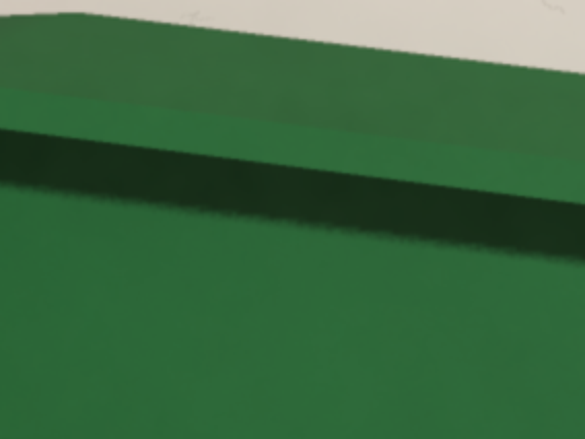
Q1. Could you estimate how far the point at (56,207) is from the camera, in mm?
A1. 135 mm

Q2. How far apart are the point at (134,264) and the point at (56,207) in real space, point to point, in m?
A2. 0.013 m

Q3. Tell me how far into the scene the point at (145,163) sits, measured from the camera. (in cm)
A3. 13.1 cm

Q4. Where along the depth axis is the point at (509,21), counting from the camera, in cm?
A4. 12.2 cm

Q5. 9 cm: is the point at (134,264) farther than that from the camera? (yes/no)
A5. yes

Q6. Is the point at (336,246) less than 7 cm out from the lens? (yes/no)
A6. no

